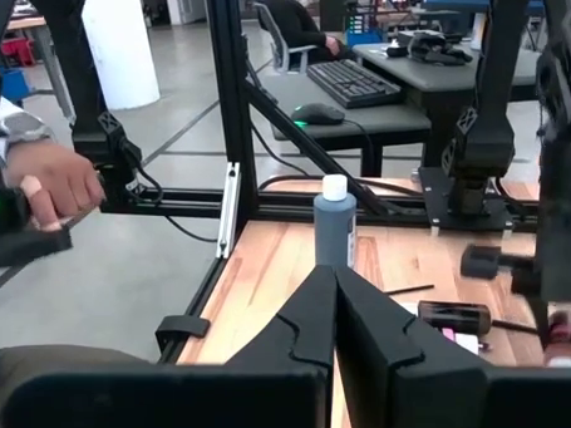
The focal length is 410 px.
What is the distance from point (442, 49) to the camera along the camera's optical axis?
103.9cm

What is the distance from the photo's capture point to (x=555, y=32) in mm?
335

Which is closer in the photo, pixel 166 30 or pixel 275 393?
pixel 275 393

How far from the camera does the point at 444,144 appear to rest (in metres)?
0.92

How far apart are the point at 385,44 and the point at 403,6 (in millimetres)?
2598

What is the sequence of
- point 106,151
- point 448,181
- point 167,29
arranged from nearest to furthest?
point 106,151 → point 448,181 → point 167,29

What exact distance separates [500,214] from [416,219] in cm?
12.9

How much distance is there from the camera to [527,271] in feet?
1.19

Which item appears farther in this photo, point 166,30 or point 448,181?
point 166,30

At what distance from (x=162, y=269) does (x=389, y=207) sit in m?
1.50

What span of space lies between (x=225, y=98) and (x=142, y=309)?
133.7cm

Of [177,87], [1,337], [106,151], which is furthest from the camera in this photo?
[177,87]

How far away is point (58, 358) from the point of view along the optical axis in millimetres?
729

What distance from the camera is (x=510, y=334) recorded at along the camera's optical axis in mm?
457

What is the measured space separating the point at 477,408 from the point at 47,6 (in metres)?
0.73

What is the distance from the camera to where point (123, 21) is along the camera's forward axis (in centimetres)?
358.2

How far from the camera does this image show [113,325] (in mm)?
1633

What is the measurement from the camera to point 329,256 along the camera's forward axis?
489 millimetres

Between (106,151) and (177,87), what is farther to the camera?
(177,87)

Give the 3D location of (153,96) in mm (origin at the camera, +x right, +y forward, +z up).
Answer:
(-1293, 4028, 1161)

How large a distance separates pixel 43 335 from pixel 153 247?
0.64m

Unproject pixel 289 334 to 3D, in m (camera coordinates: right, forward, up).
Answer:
(0.001, 0.068, -0.020)

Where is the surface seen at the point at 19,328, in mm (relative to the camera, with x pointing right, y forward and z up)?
(-1069, 1655, -459)
